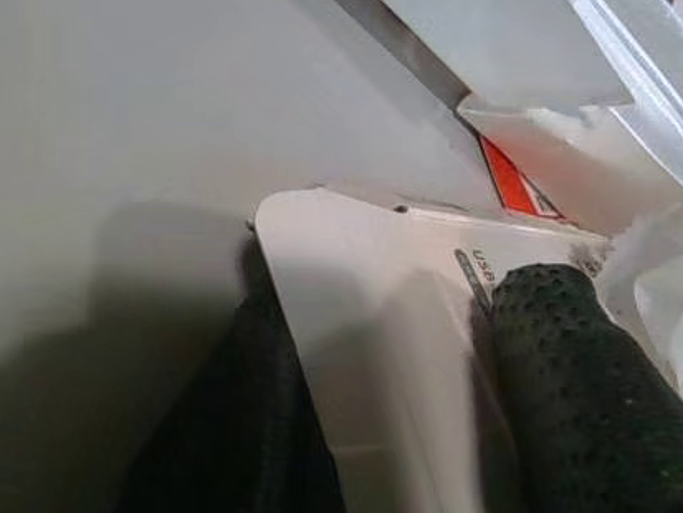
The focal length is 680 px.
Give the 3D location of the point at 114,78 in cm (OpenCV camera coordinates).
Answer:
(-3.4, -2.7, 10.0)

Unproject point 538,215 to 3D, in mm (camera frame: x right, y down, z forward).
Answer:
(51, -10, 173)

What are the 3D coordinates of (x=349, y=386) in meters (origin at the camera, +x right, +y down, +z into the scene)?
(0.001, 0.015, 0.077)

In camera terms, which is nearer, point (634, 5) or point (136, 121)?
point (136, 121)

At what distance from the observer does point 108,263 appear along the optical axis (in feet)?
0.283

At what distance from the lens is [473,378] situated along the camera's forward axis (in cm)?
8.9

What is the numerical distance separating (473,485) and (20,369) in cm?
5.3

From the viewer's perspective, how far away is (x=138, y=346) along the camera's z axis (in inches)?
3.28

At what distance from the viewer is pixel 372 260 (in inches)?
3.73

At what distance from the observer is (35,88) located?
0.297 ft

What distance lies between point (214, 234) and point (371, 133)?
53 millimetres

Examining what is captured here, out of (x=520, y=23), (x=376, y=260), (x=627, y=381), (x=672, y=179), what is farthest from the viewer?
(x=672, y=179)

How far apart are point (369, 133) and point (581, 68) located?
0.145 feet

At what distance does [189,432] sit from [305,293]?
0.085 ft

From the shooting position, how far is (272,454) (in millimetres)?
63

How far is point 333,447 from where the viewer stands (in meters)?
0.073

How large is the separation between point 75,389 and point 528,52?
10.7 centimetres

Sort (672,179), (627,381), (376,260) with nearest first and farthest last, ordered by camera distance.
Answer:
(627,381) < (376,260) < (672,179)

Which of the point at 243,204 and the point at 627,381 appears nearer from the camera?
the point at 627,381

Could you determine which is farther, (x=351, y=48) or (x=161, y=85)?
(x=351, y=48)

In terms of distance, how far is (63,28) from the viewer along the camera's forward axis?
0.320 ft

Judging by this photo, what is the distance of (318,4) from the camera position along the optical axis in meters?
0.144

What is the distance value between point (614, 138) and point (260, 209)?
0.104 meters
